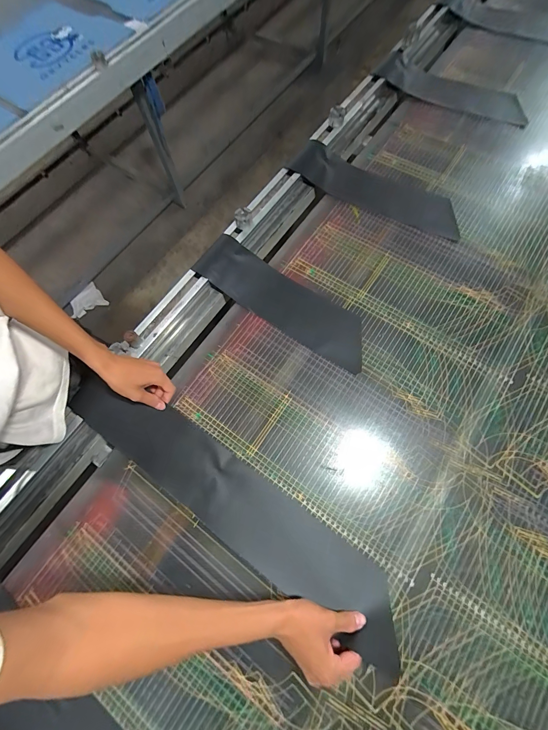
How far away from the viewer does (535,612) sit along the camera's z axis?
1.441ft

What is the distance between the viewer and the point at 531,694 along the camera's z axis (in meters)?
0.409

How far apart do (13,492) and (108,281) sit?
126.4cm

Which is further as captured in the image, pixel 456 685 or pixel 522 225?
pixel 522 225

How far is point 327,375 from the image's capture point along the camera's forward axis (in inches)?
22.70

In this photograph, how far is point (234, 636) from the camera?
0.348 meters

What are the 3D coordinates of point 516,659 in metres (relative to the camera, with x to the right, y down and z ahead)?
(0.345, 0.418, 0.422)

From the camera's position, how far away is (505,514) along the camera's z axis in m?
0.485

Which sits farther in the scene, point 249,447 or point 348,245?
point 348,245

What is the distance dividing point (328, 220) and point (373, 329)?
29.1 centimetres

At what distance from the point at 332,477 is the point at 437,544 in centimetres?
18.8

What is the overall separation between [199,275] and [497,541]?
717 millimetres

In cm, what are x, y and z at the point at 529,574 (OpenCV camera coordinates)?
(39.1, 32.0, 45.5)

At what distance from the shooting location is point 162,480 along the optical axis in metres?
0.527

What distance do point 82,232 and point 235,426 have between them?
1646 mm

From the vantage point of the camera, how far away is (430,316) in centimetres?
61.9

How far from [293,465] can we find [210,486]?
0.150 metres

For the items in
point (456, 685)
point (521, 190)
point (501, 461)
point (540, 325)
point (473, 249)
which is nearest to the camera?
point (456, 685)

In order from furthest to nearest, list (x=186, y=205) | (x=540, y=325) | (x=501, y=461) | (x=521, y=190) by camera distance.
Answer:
(x=186, y=205) > (x=521, y=190) > (x=540, y=325) > (x=501, y=461)

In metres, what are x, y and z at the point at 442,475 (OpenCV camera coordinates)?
(0.288, 0.188, 0.508)

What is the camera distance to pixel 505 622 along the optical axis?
43.7 cm

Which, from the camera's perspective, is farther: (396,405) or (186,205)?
(186,205)

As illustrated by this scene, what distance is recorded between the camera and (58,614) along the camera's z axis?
11.10 inches
